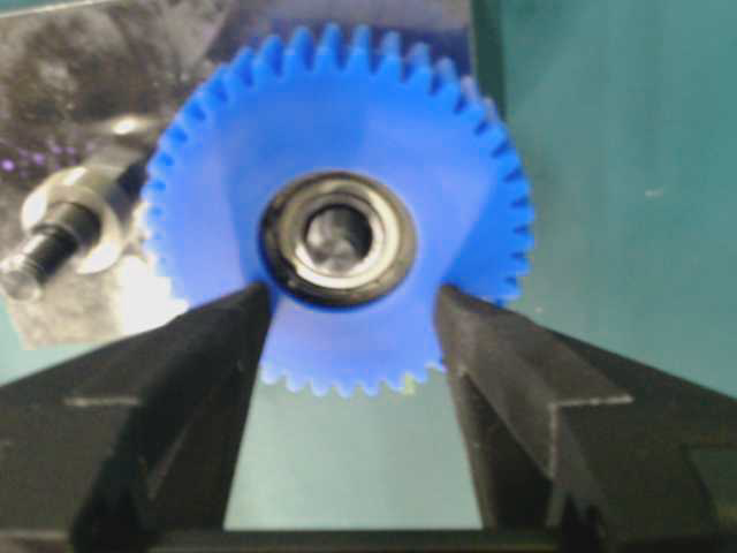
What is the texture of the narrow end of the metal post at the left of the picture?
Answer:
It has ridged screw threads.
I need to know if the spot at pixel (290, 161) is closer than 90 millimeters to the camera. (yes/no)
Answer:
no
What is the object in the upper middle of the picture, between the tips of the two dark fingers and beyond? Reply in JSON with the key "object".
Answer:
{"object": "blue gear"}
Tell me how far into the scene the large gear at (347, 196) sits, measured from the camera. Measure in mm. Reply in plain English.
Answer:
The distance from the camera to the large gear at (347, 196) is 159 millimeters.
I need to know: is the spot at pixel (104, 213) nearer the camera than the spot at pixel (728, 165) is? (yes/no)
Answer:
yes
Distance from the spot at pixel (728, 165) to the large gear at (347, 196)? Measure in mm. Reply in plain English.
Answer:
The direct distance between the large gear at (347, 196) and the spot at pixel (728, 165) works out to 133 millimeters.
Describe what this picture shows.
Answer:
A blue toothed gear with a metal bearing at its center sits between two dark gripper fingers, with a shiny metal plate and a threaded metal post beside it on a green surface.
